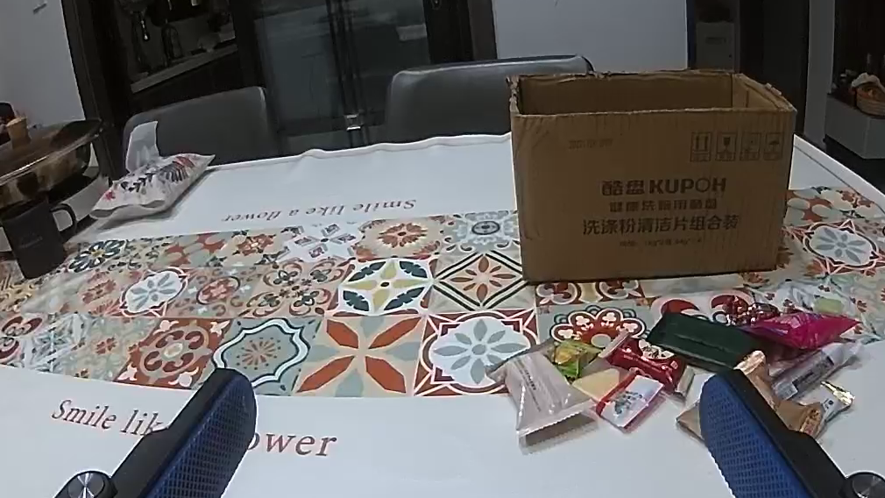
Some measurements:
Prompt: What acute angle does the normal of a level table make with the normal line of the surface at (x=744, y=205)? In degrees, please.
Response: about 89 deg

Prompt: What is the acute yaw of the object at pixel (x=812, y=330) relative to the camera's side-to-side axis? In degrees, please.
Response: about 21 deg

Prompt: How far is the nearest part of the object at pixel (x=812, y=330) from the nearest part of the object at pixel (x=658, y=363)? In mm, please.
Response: about 54 mm

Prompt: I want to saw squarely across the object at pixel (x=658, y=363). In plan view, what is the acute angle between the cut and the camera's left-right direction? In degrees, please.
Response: about 37 deg

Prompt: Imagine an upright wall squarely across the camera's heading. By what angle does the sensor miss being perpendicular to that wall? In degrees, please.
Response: about 61 deg

